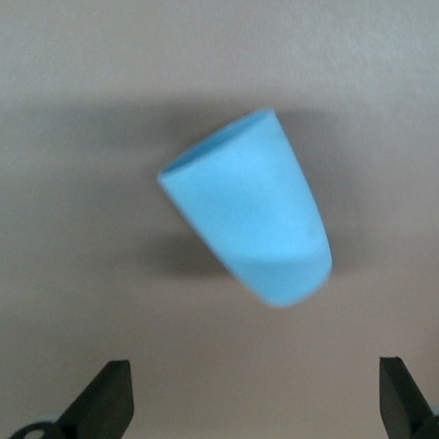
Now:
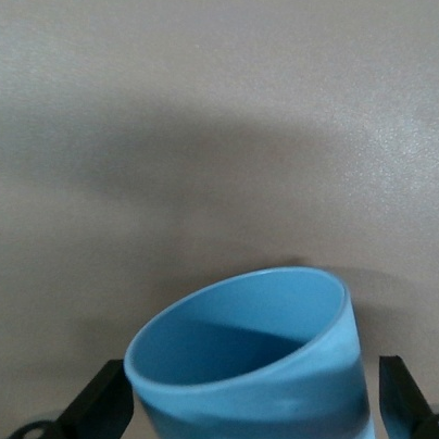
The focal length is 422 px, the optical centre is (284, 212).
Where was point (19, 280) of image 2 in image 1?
[84, 172]
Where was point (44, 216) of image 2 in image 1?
[89, 126]
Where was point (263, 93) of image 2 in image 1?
[204, 9]
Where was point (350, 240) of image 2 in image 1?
[284, 93]
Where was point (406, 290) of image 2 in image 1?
[328, 118]
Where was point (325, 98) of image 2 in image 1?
[244, 1]
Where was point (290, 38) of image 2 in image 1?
out of view
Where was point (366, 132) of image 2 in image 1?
[276, 17]
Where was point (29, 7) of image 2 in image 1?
out of view
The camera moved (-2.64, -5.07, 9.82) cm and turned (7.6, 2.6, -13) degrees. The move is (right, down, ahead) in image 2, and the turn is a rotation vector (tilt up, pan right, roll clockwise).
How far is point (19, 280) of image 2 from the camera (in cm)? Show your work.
Same point in image 1: (84, 172)
Lens distortion: small
Corrected for the turn = (84, 172) rotated by (-7.6, -2.6, 13) degrees = (71, 181)
Disparity in y = 181 - 280 = -99 px
Pixels from centre = 181 - 212 = -31 px
Depth = (focal length * move down - pixels from centre * move ahead) / disparity = (422 * (-5.07) - (-31) * 9.82) / (-99) = (-2139.54 - (-304.42)) / (-99) = -1835.12 / (-99) = 18.5 cm
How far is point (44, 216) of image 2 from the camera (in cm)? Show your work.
Same point in image 1: (89, 126)
Lens distortion: small
Corrected for the turn = (89, 126) rotated by (-7.6, -2.6, 13) degrees = (89, 138)
Disparity in y = 138 - 216 = -78 px
Pixels from centre = 138 - 212 = -74 px
Depth = (focal length * move down - pixels from centre * move ahead) / disparity = (422 * (-5.07) - (-74) * 9.82) / (-78) = (-2139.54 - (-726.68)) / (-78) = -1412.86 / (-78) = 18.1 cm
